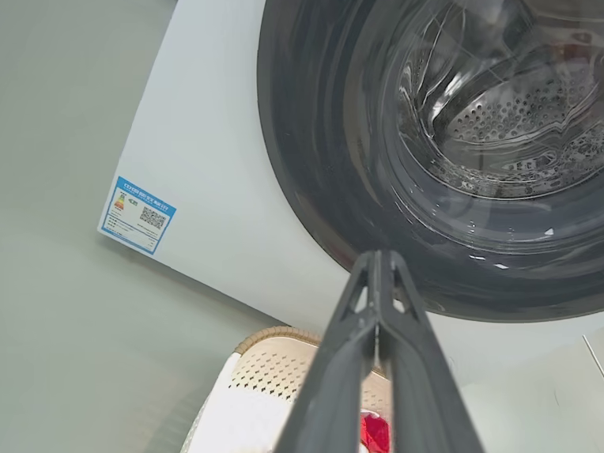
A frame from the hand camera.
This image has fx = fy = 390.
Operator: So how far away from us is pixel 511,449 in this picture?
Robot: Roughly 30 inches.
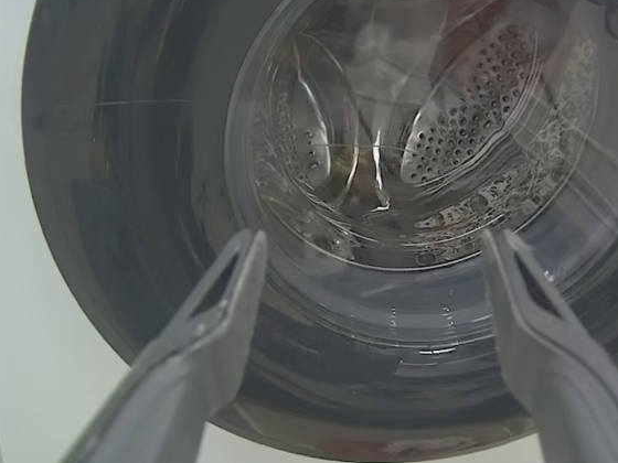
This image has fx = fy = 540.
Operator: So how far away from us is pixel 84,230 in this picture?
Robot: Roughly 14 inches.
